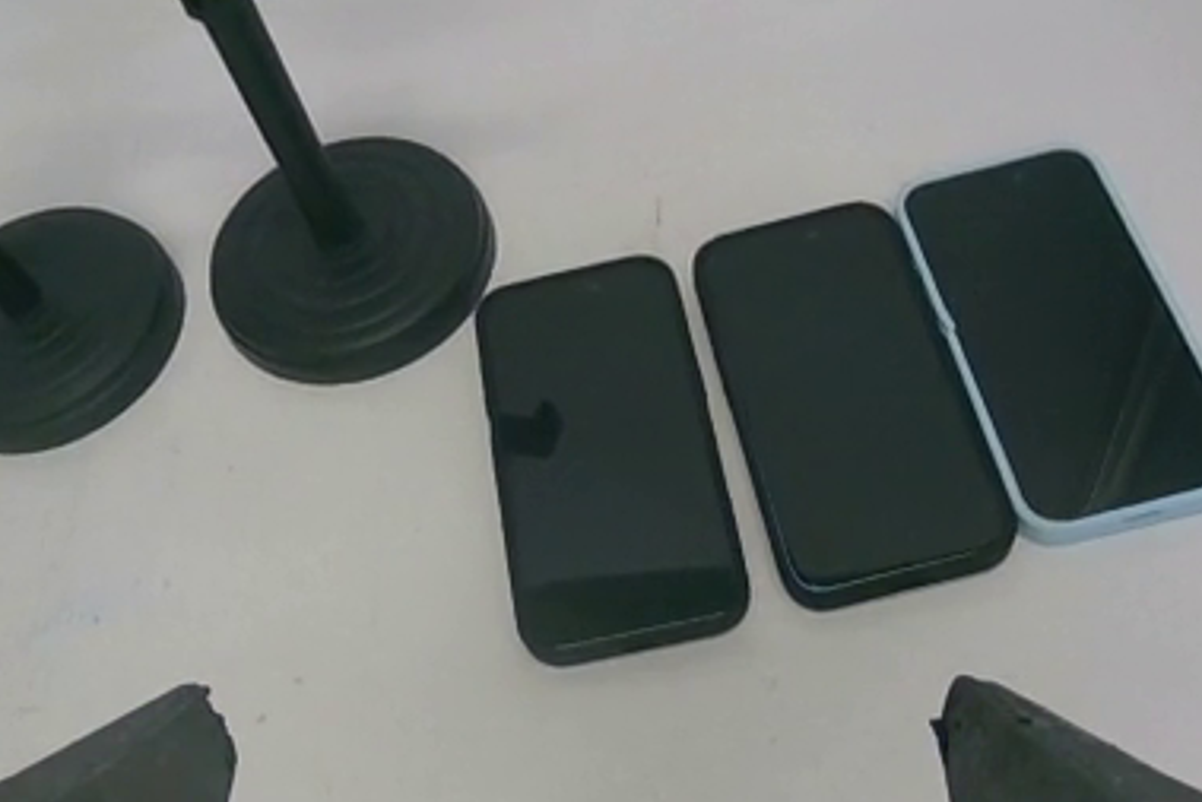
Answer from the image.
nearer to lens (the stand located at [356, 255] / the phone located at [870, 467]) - The phone.
